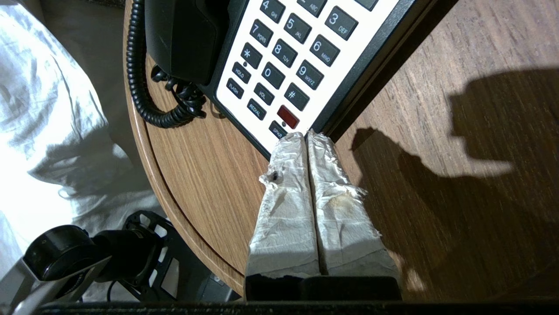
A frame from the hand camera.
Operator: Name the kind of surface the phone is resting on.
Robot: A brown wood-grain tabletop.
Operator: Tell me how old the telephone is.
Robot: Can't tell from the photo.
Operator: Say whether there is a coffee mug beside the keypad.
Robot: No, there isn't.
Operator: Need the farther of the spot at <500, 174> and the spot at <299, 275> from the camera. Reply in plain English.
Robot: Between the spot at <500, 174> and the spot at <299, 275>, the object deeper in the scene is the spot at <500, 174>.
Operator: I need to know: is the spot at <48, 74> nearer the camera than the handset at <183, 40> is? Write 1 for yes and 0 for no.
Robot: 0
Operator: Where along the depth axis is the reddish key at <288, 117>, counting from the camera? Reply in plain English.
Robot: The reddish key at <288, 117> is at a depth of 16.6 centimeters.
